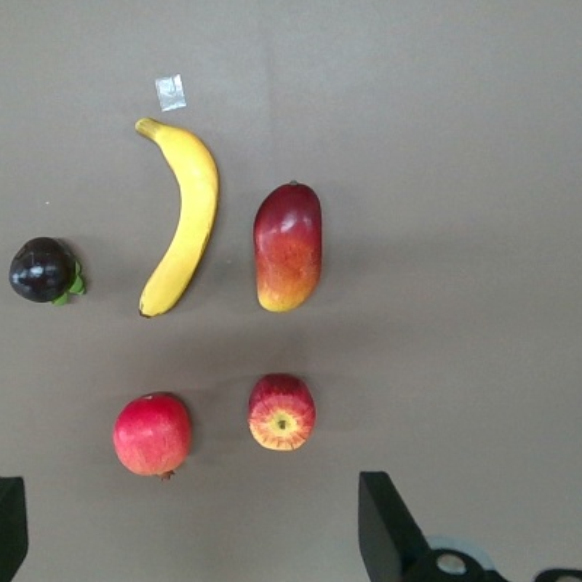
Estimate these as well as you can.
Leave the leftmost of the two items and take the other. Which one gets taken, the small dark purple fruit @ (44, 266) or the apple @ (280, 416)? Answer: The apple
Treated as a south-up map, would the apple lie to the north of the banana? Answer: Yes
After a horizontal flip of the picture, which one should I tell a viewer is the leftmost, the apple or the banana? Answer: The apple
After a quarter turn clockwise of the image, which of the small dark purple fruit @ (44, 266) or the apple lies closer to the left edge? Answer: The apple
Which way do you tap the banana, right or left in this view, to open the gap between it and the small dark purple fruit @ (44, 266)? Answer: Right
